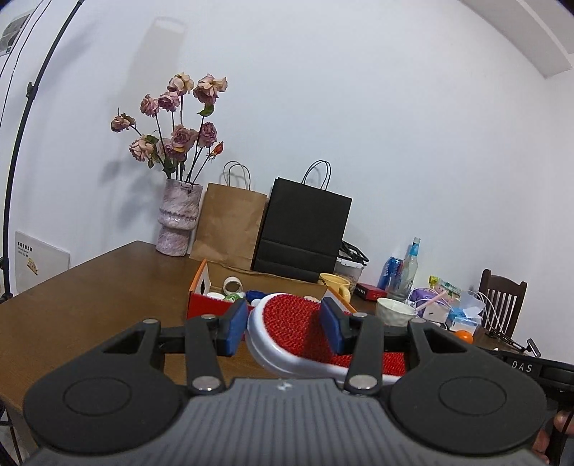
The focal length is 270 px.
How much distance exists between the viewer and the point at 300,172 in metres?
0.925

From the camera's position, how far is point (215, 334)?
0.328 ft

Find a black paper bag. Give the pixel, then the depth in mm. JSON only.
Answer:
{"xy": [304, 229], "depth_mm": 841}

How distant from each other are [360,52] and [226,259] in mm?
976

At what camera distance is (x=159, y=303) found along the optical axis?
48.0 centimetres

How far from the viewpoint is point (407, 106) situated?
929mm

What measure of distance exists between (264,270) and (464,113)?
115.5 cm

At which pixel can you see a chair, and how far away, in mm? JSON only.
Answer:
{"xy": [502, 308], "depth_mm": 1008}

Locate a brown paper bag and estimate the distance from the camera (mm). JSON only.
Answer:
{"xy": [230, 222], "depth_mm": 859}

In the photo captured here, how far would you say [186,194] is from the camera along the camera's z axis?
781 millimetres

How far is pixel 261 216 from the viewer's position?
0.862 meters

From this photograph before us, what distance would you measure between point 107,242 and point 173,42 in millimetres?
846

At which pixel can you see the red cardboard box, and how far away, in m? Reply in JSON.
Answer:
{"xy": [211, 304], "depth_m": 0.414}

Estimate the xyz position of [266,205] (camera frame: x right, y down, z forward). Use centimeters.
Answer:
(-6.4, -10.9, 88.5)

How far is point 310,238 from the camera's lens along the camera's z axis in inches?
33.28

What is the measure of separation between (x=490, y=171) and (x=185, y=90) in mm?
1356

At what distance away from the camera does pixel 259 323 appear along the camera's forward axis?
0.138 meters

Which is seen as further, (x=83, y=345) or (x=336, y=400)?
(x=83, y=345)

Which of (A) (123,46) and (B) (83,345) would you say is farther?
(A) (123,46)

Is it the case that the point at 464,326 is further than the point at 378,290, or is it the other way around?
the point at 378,290

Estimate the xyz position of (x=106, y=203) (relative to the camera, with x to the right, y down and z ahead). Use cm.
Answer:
(-69.0, -13.5, 86.1)
